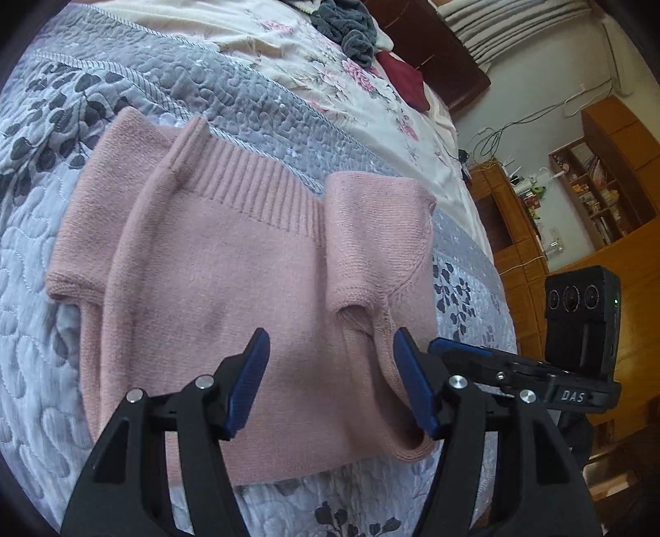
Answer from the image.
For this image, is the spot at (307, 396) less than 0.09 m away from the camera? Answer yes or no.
No.

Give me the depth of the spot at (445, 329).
It's about 38.2 cm away.

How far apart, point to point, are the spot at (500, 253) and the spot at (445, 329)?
Best guess: 170.4 cm.

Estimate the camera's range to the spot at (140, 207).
11.9 cm or so.

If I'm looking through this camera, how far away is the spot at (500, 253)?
It's roughly 164.5 cm from the lens.

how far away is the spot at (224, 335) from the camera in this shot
The spot at (224, 335) sits about 14.3 cm away.

